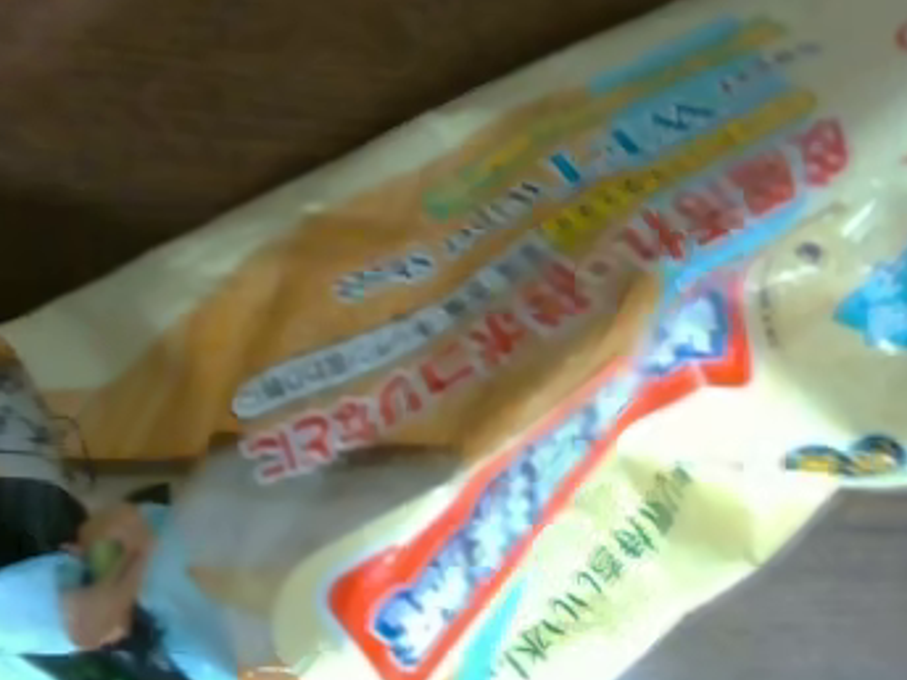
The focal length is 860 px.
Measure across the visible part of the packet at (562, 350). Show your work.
True size ≈ 10.1 cm
Endpoints: (472, 92), (661, 632)
Size in the image = √((661 − 472)² + (632 − 92)²) = 572 px
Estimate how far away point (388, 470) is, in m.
0.110
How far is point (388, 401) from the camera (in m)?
0.113
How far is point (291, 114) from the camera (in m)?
0.131
